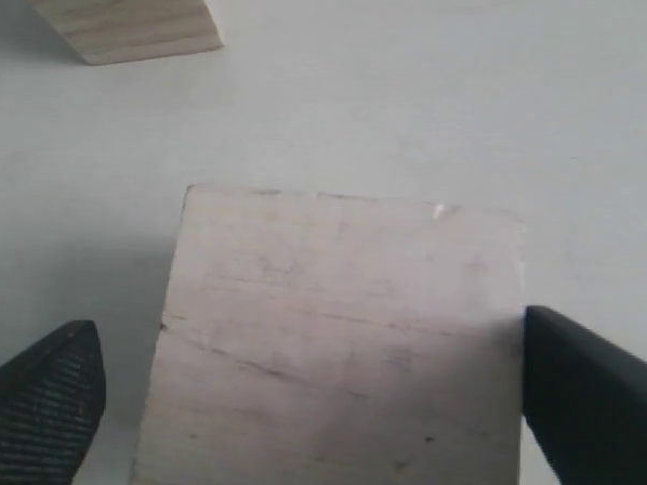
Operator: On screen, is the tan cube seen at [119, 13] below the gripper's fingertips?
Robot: no
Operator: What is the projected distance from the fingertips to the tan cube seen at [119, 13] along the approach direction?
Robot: 0.112 metres
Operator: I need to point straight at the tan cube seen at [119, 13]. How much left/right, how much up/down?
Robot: 0.067 metres to the left, 0.070 metres up
